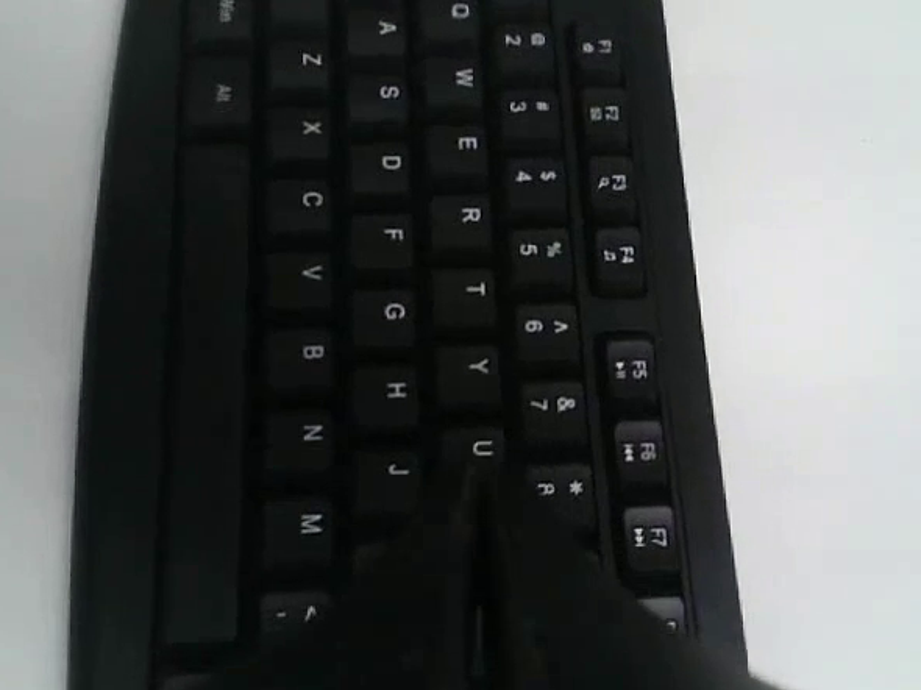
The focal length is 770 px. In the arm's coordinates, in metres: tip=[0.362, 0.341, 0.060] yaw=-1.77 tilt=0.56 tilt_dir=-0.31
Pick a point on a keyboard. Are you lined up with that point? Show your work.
Keyboard: pixel (395, 245)
Going straight down, the gripper lands at: (459, 542)
Gap right in the picture ~ -0.016 m
Gap up in the picture ~ 0.068 m
Picture right, in the arm's axes = (cos(yaw), sin(yaw)) = (cos(-1.77), sin(-1.77)) = (-0.198, -0.980)
Picture up, in the arm's axes = (-sin(yaw), cos(yaw)) = (0.980, -0.198)
Move = gap right * picture right + gap up * picture up = -0.016 * (-0.198, -0.980) + 0.068 * (0.980, -0.198) = (0.070, 0.002) m
New position = tip + move = (0.362, 0.341) + (0.070, 0.002) = (0.432, 0.343) m
Length of the move = sqrt(0.070**2 + 0.002**2) = 0.070 m
Lined up (within 0.02 m)? 0.070 >= 0.02, so no
